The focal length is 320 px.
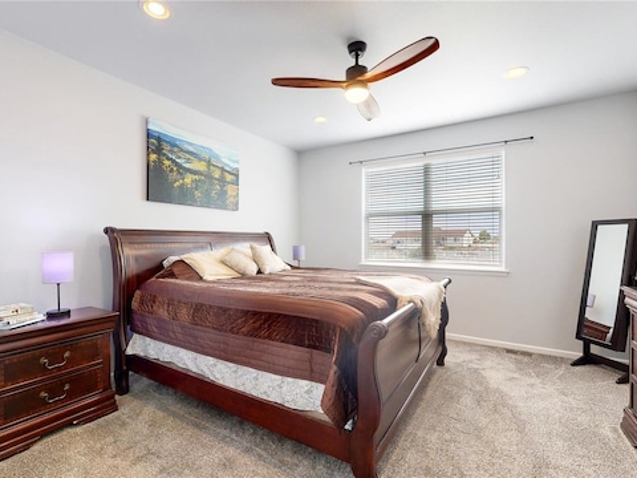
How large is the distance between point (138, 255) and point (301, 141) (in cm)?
283

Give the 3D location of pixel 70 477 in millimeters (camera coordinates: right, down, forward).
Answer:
(-1273, 1221, 1601)

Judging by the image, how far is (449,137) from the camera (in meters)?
4.07

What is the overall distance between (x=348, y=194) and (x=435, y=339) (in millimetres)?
2508

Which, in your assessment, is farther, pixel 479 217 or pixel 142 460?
pixel 479 217

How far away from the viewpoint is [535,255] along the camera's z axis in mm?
3648

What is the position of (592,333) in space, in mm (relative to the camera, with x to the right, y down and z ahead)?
(2592, 901, 3183)

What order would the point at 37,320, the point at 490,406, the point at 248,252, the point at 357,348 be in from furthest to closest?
the point at 248,252 → the point at 490,406 → the point at 37,320 → the point at 357,348

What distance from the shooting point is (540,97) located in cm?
331

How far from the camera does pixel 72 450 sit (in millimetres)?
1804

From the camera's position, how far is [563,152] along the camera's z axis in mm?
3496

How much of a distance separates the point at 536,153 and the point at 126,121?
4.20 meters

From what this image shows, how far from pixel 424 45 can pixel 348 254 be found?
330 cm

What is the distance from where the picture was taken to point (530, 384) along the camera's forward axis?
2795 mm

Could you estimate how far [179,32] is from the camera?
219cm

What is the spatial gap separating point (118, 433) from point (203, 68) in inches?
109

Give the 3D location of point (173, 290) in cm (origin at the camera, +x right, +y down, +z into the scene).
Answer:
(-109, 38, 237)

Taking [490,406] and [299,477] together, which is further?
[490,406]

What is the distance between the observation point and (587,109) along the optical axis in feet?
11.1

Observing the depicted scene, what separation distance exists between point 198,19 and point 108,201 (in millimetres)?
1695

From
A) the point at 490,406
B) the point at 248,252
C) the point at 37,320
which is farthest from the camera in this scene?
the point at 248,252

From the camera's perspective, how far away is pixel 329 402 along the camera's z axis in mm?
1513

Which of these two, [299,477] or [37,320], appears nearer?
[299,477]
